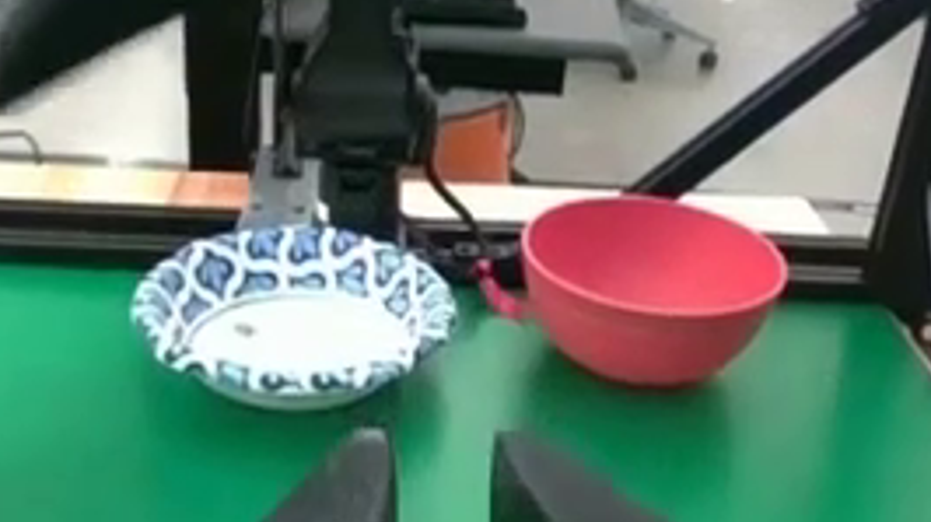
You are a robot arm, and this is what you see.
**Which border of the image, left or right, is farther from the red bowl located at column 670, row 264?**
left

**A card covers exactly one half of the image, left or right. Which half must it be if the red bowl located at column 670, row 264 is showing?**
left

